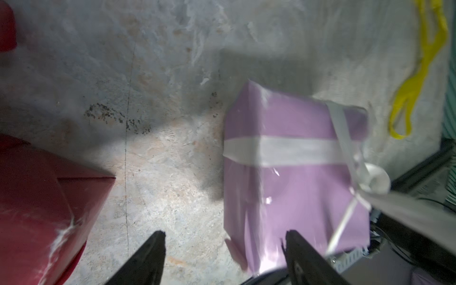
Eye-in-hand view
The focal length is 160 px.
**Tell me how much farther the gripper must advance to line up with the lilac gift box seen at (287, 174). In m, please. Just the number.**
0.047

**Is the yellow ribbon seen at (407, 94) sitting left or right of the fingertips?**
right

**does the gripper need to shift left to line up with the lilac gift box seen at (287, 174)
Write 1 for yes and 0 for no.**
0

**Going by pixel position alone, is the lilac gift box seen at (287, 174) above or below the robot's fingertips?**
above

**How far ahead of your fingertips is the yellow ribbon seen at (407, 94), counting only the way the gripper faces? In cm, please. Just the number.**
25.3

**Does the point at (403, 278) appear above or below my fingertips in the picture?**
below

